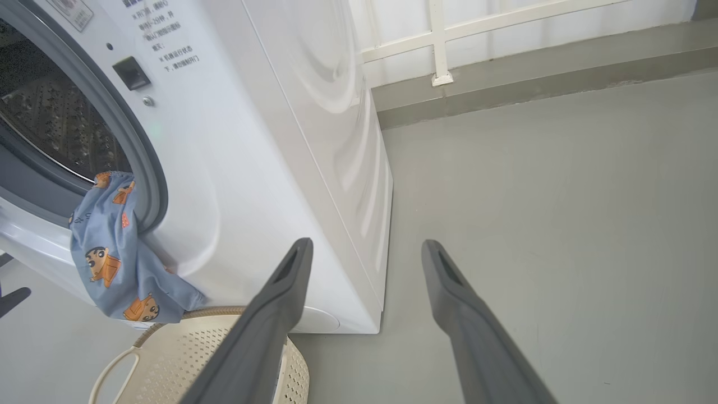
**Question:** Could you estimate how far the surface at x=289, y=226 is from the camera? (Unit: meters) Format: JSON
**Answer:** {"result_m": 0.278}

**Question:** Going by depth from the camera, is the low ledge seen at x=533, y=78 the nearer one relative to the surface at x=376, y=366? Format: JSON
**Answer:** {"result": false}

**Question:** Distance from the low ledge seen at x=533, y=78 to the surface at x=289, y=226? (Unit: meters) Format: JSON
**Answer:** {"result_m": 0.874}

**Question:** How far does the surface at x=178, y=335 lie from the point of view of this shot? (Unit: meters) Format: JSON
**Answer:** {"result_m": 0.457}

**Question:** What distance separates the surface at x=47, y=161 from the camera? (Unit: meters) Format: JSON
**Answer:** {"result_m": 0.382}

